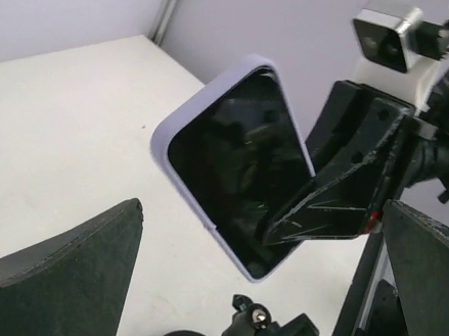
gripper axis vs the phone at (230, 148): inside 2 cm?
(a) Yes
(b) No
(b)
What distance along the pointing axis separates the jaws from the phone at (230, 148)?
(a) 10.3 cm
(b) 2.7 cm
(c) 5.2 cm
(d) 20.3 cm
(c)
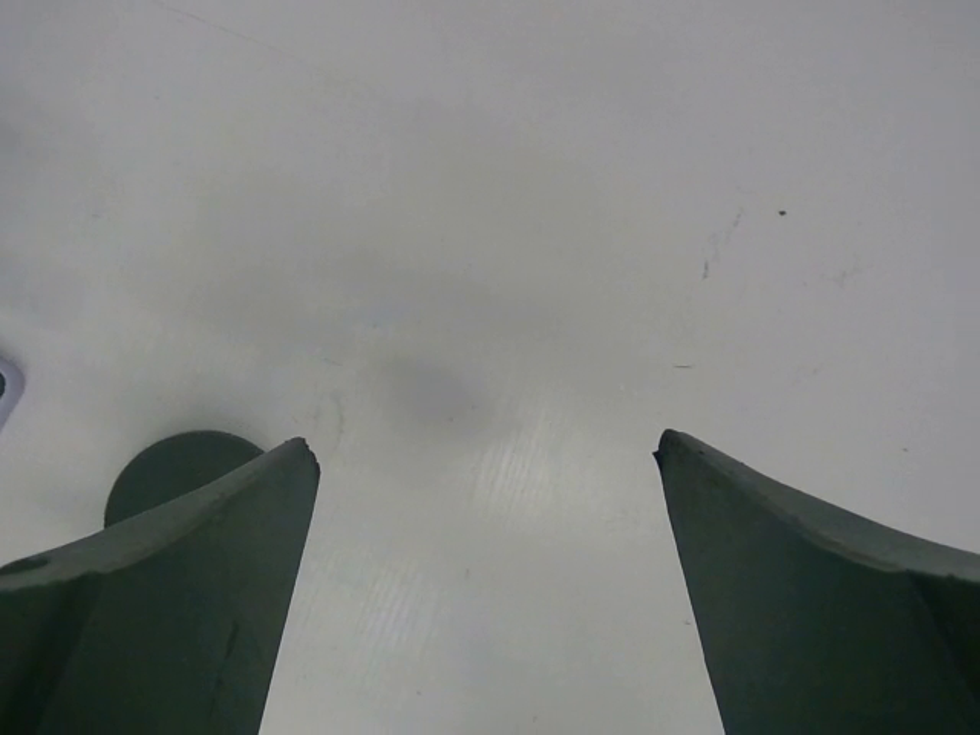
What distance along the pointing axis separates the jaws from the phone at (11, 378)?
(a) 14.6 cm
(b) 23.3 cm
(a)
